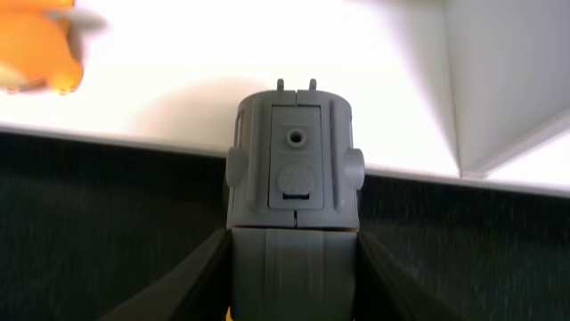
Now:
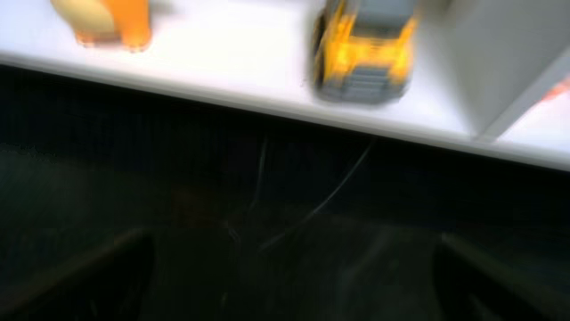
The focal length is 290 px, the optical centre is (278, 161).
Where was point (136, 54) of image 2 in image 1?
[66, 96]
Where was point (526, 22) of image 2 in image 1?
[535, 35]
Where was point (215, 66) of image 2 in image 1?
[156, 99]
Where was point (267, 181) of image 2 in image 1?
hidden
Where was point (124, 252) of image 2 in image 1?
on the gripper
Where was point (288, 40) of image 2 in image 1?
[241, 46]
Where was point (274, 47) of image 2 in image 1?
[225, 60]
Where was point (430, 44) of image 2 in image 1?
[421, 26]
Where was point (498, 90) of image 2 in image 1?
[492, 120]
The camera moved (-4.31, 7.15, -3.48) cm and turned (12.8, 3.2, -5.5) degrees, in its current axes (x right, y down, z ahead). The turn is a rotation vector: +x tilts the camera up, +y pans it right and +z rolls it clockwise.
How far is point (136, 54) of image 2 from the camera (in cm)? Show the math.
Same point in image 1: (66, 96)
Lens distortion: small
Without the rotation = (66, 96) rotated by (-12.8, -3.2, 5.5) degrees = (52, 140)
Disparity in y = 140 - 54 = 86 px
Pixels from centre = 140 - 161 = -21 px
Depth = (focal length · move down - pixels from centre · move ahead) / disparity = (290 · 7.15 - (-21) · (-3.48)) / 86 = (2073.5 - 73.08) / 86 = 2000.42 / 86 = 23.3 cm
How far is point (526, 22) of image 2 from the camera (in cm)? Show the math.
Same point in image 1: (535, 35)
Lens distortion: small
Without the rotation = (535, 35) rotated by (-12.8, -3.2, 5.5) degrees = (501, 131)
Disparity in y = 131 - 22 = 109 px
Pixels from centre = 131 - 161 = -30 px
Depth = (focal length · move down - pixels from centre · move ahead) / disparity = (290 · 7.15 - (-30) · (-3.48)) / 109 = (2073.5 - 104.4) / 109 = 1969.1 / 109 = 18.1 cm
